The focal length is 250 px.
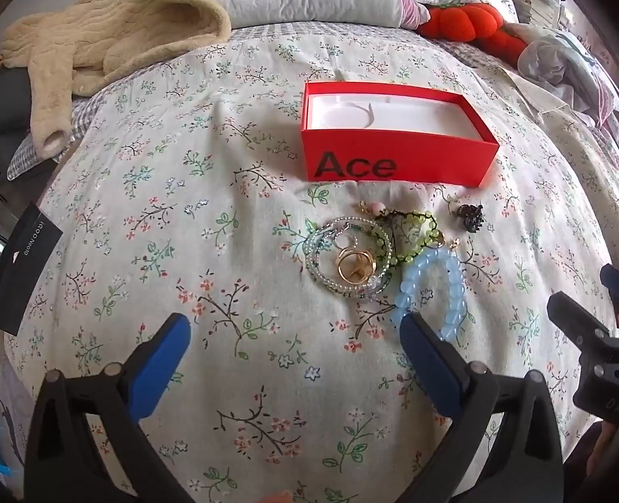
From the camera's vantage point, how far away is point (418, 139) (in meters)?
0.17

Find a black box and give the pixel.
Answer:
(22, 270)

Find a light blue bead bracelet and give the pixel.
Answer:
(445, 278)

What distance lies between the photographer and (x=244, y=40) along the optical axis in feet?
1.12

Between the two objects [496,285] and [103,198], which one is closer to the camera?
[496,285]

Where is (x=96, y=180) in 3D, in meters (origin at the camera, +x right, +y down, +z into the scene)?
(-0.288, -0.096, 0.237)

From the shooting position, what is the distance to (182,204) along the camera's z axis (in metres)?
0.21

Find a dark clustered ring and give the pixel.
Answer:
[469, 218]

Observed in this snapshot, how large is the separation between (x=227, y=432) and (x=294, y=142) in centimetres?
26.4

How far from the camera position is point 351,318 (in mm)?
163

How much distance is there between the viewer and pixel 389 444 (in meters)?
0.11

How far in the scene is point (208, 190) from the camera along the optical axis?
0.22 metres

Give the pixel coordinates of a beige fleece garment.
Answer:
(98,35)

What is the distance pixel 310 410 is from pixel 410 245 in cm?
13.3

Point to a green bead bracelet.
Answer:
[416,237]

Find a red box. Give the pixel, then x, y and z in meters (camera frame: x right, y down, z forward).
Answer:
[393,160], at (0.072, -0.076, 0.193)

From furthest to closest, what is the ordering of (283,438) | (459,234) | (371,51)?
1. (371,51)
2. (459,234)
3. (283,438)

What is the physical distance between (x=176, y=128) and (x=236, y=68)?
19.4cm

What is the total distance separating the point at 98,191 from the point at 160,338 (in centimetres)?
27.7

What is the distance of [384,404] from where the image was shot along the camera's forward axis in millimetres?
129

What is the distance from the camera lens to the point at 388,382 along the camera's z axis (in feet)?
0.45

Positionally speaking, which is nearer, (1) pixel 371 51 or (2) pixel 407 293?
(2) pixel 407 293

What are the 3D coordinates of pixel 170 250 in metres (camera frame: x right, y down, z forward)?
(-0.117, -0.001, 0.187)
